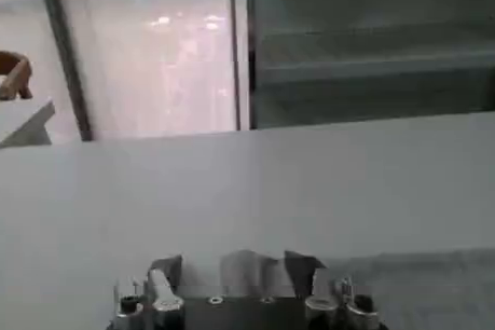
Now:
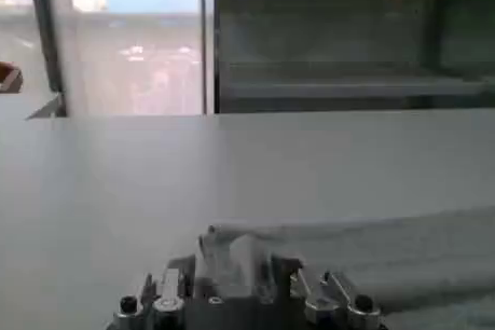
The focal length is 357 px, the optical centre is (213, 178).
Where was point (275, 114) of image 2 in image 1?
[351, 128]
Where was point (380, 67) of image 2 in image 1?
[457, 29]
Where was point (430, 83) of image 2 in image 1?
out of view
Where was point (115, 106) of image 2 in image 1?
[138, 92]
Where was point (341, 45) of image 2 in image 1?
[405, 4]
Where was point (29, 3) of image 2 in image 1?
out of view
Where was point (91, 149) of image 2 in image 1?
[64, 219]
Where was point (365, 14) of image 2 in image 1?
out of view
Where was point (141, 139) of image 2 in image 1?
[146, 193]
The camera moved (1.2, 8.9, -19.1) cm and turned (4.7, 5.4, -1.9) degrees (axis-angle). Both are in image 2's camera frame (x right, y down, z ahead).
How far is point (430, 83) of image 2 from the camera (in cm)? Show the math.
In image 1: out of view, so can't triangulate
Depth ≈ 117.9 cm
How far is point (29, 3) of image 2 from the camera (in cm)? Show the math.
In image 1: out of view, so can't triangulate
Depth ≈ 153.9 cm
